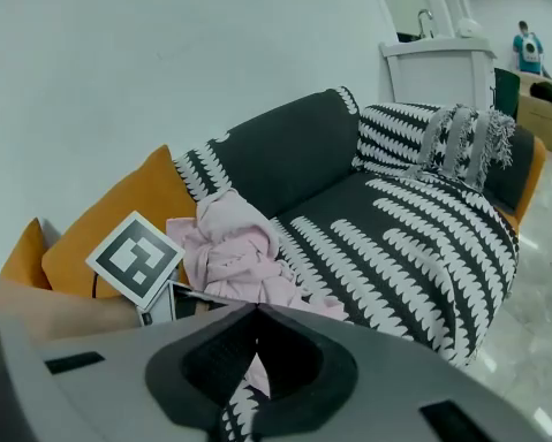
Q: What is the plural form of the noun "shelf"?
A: The plural form of "shelf" is "shelves".
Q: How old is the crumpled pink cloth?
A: The photo cannot show its age.
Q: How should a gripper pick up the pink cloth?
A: Pinch a raised fold gently.
Q: Looking at this photo, would you say the seat seen at column 414, row 231 is nearer to the camera than the spot at pixel column 236, row 103? Return JSON.
A: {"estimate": true}
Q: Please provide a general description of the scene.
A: A sofa draped with dark fabric in a white jagged pattern stands against a pale wall, with orange cushions and a crumpled pink cloth on it. Part of a gripper fills the foreground, and a black-and-white square marker is visible on the left. In the background are a white counter with a tap and a person in a blue top.
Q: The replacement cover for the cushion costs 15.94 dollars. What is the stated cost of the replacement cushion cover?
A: The replacement cushion cover costs 15.94 dollars.
Q: In three-dimensional space, how far apart are the spot at pixel column 125, row 269 and the seat seen at column 414, row 231 in mm? Return JSON.
A: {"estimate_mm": 428}
